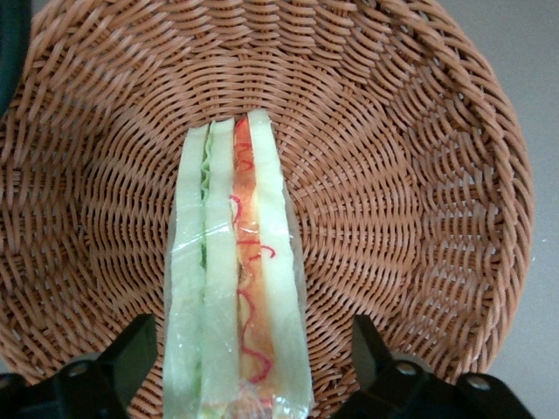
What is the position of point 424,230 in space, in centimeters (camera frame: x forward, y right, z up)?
(21.0, 8.9, -1.0)

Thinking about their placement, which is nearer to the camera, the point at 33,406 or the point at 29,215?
the point at 33,406

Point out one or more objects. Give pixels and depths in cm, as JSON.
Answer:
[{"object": "wrapped wedge", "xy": [236, 263], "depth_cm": 13.2}, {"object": "basket", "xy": [393, 175], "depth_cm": 20.7}]

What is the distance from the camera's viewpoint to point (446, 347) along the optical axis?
186 mm

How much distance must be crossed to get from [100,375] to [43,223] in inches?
5.40

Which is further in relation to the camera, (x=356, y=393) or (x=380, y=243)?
(x=380, y=243)

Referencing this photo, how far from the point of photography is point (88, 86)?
0.616ft

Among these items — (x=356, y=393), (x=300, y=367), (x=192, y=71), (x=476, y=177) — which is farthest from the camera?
(x=192, y=71)

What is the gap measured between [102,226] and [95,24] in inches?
4.54

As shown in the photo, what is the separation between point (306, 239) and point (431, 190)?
81 millimetres

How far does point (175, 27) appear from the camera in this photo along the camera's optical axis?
184mm

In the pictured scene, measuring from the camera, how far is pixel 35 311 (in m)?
0.194

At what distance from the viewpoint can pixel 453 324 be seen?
0.615ft

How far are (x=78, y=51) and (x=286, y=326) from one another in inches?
6.77

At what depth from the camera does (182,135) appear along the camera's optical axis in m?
0.205

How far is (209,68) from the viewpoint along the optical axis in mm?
201

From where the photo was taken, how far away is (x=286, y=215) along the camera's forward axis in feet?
0.486

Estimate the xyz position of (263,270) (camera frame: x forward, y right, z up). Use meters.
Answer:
(0.131, -0.007, -0.022)
